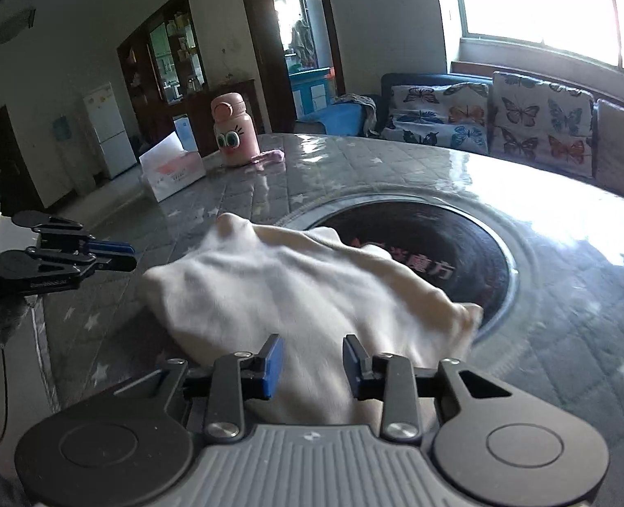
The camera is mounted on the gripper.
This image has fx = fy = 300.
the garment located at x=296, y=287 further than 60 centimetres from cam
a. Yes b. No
b
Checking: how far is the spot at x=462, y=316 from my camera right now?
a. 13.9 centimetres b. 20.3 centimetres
b
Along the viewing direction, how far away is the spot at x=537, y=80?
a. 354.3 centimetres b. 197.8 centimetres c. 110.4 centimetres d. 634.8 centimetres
c
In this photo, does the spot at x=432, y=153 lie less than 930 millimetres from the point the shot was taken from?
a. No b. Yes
b
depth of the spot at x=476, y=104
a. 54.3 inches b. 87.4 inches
a
